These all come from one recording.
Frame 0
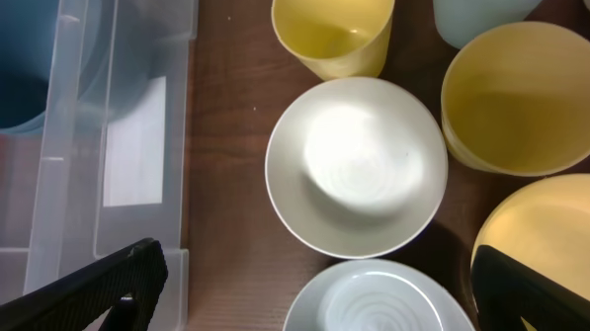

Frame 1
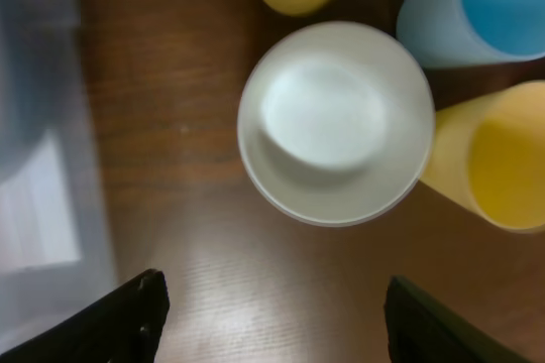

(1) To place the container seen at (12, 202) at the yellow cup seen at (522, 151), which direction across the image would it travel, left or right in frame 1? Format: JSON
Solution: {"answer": "right"}
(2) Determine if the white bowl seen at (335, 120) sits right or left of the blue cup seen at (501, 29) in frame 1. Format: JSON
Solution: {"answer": "left"}
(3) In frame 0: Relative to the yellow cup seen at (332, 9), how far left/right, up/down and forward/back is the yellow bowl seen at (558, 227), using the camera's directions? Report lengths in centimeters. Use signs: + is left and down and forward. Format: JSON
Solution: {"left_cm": -14.7, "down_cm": 15.7, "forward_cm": -3.4}
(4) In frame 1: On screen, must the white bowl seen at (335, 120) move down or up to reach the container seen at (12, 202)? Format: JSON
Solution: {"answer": "down"}
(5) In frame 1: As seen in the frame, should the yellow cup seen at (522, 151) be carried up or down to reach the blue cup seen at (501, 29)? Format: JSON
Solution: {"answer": "up"}
